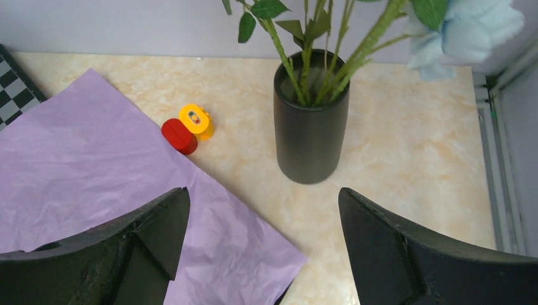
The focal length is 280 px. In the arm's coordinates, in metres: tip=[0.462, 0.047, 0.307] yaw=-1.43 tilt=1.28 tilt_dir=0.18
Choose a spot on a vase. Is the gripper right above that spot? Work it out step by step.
Vase: at (309, 126)
Where the gripper would land: (286, 241)
Error right in the picture: about 0.033 m
Error up in the picture: about 0.090 m
Picture right, in the arm's axes = (cos(yaw), sin(yaw)) = (cos(-1.43), sin(-1.43)) = (0.140, -0.990)
Picture up, in the arm's axes = (-sin(yaw), cos(yaw)) = (0.990, 0.140)
Move = error right * picture right + error up * picture up = 0.033 * (0.140, -0.990) + 0.090 * (0.990, 0.140) = (0.094, -0.020) m
Target = tip + move = (0.462, 0.047) + (0.094, -0.020) = (0.556, 0.027) m
Length of the move = sqrt(0.094^2 + (-0.020)^2) = 0.096 m
Lined up (within 0.02 m)? 0.096 >= 0.02, so no
